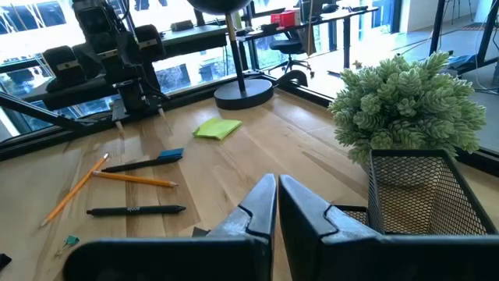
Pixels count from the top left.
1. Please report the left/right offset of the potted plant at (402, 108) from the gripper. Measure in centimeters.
right: 13.2 centimeters
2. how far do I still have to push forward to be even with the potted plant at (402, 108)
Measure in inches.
5.6 inches
